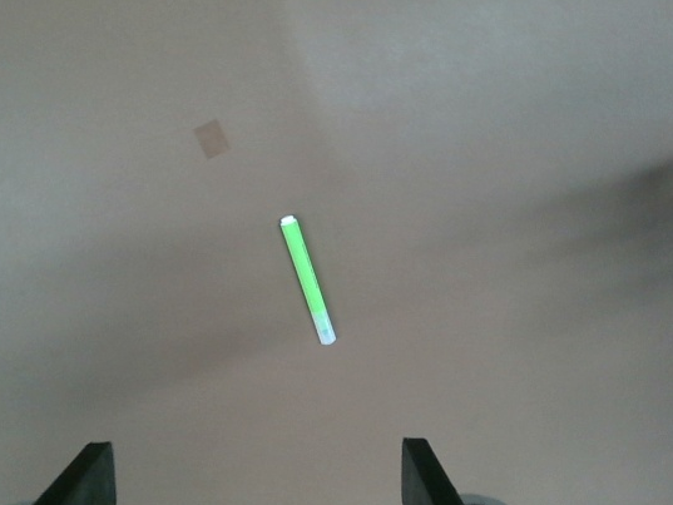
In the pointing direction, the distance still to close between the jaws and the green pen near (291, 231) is 30 cm.
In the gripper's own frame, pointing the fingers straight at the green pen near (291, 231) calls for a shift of 1 cm right and 7 cm up.
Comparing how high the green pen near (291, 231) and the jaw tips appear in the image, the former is higher.
